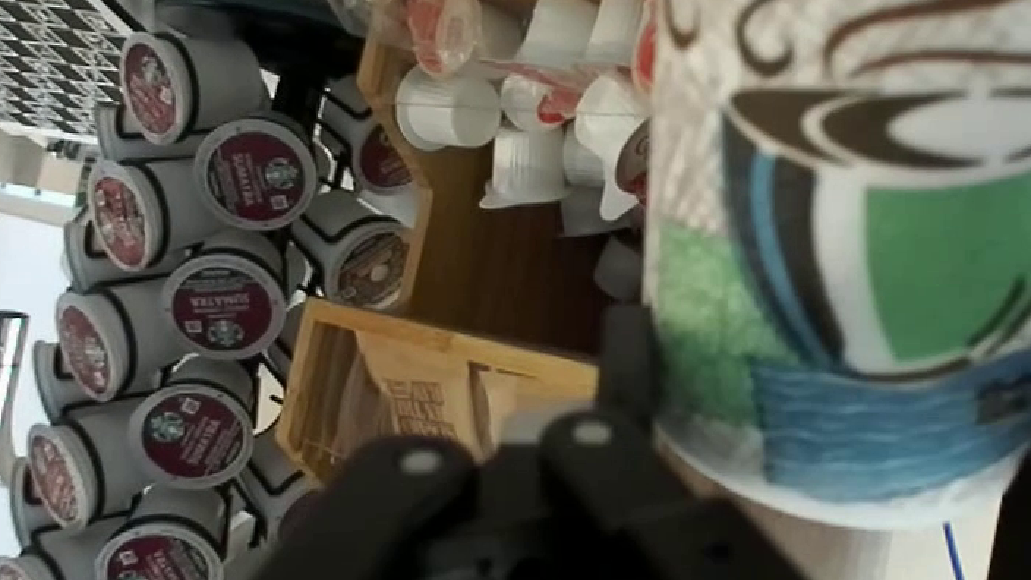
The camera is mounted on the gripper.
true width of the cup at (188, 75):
6.4 centimetres.
